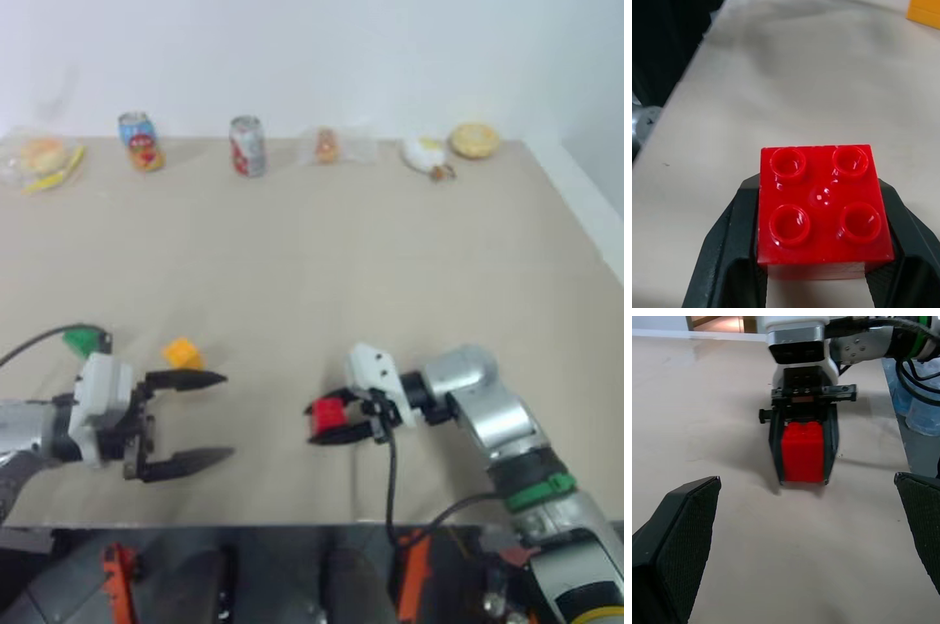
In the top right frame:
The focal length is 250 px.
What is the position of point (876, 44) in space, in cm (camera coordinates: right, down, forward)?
(6.5, -7.8, 18.0)

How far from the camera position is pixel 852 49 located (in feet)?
0.585

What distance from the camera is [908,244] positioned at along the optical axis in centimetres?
6.1

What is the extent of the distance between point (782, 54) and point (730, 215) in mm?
142

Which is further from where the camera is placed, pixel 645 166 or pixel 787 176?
pixel 645 166

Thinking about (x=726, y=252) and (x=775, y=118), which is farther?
(x=775, y=118)

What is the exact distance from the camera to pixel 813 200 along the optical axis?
0.066 metres

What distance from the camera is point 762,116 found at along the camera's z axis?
0.145 m

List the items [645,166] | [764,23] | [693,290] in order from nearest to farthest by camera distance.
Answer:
[693,290]
[645,166]
[764,23]

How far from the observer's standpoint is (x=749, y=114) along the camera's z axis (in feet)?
0.482

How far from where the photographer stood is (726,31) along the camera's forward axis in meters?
0.213

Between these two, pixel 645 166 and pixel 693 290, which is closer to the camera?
pixel 693 290

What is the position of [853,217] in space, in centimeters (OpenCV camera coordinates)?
(1.7, 1.6, 6.3)

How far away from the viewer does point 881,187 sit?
8.0cm

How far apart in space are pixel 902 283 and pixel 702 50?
201 millimetres

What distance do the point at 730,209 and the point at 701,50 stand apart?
166 mm

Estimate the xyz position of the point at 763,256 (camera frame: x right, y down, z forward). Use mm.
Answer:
(-5, 24, 60)

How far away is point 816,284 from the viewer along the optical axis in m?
0.083

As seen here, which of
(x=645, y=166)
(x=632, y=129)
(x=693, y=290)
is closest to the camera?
(x=693, y=290)

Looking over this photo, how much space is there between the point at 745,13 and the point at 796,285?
228 millimetres

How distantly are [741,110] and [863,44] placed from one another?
102 millimetres

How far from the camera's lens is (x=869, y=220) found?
0.207ft
